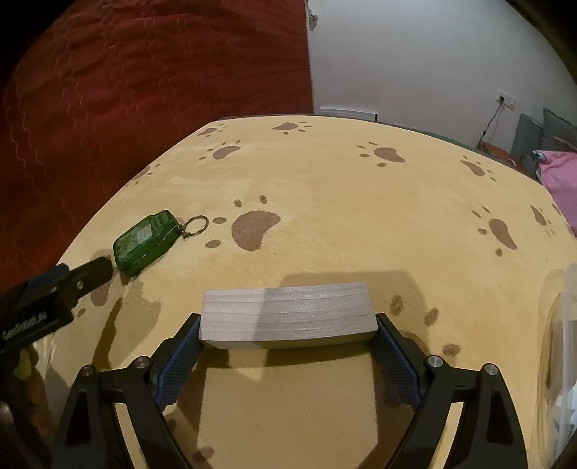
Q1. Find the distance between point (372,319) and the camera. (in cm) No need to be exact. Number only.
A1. 10

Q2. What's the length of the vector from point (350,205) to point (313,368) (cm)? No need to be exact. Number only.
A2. 13

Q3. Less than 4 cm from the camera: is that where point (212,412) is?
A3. No

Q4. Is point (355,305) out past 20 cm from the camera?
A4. No

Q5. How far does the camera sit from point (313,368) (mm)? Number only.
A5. 106

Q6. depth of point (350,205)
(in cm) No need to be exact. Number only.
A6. 18

